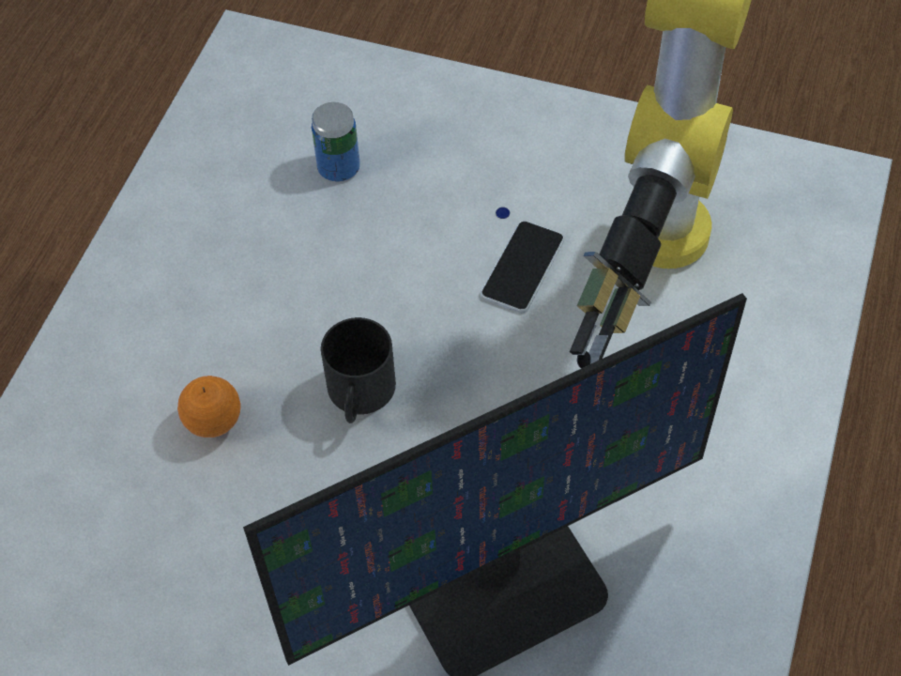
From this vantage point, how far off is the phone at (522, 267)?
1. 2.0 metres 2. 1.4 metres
1
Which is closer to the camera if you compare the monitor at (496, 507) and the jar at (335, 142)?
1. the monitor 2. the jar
1
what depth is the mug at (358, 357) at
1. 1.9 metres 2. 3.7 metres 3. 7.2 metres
1
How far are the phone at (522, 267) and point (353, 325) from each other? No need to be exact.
0.3 metres
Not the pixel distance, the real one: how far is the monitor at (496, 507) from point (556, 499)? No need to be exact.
0.1 metres
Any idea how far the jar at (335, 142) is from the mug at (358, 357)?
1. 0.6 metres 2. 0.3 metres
2
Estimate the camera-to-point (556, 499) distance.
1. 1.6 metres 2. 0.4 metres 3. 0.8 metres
1
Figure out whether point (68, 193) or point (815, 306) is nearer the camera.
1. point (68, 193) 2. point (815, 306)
2
